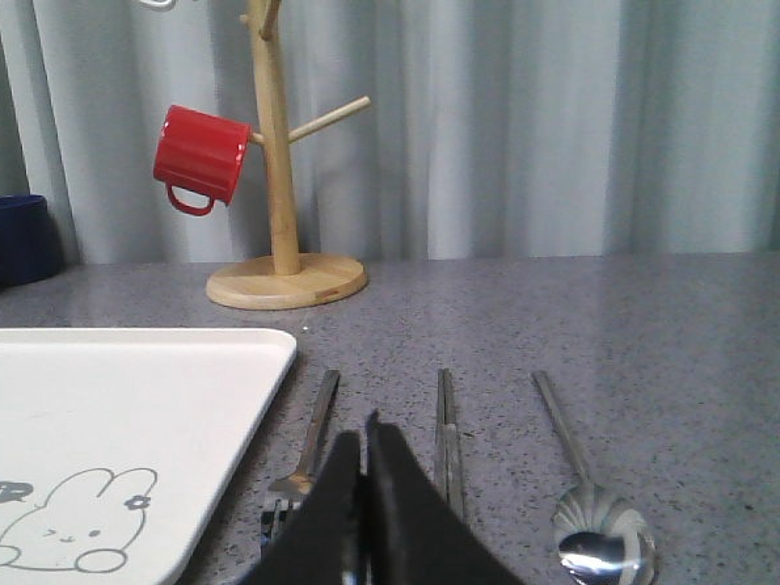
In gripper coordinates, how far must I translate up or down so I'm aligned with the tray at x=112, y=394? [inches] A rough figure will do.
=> 5 in down.
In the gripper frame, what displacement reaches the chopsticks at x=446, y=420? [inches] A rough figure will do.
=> 2 in right, 5 in down and 8 in forward.
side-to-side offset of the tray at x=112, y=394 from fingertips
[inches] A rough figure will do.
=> 6 in left.
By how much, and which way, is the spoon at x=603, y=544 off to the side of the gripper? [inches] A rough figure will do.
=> 4 in right.
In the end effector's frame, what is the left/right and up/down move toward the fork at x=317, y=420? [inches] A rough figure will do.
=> 1 in left and 5 in down.
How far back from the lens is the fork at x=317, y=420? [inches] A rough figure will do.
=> 14 in.
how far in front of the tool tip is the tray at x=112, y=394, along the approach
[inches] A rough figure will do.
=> 10 in.
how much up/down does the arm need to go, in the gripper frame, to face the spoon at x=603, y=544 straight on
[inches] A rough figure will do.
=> 4 in down.
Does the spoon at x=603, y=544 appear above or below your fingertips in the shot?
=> Below.
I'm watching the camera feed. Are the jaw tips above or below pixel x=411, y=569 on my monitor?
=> Above.
